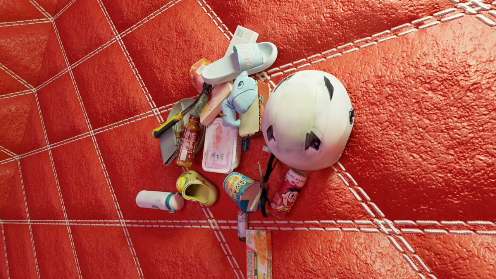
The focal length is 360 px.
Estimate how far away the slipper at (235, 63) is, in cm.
107.5
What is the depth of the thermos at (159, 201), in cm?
130.8
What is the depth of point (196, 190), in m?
1.147
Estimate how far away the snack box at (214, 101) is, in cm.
112.8
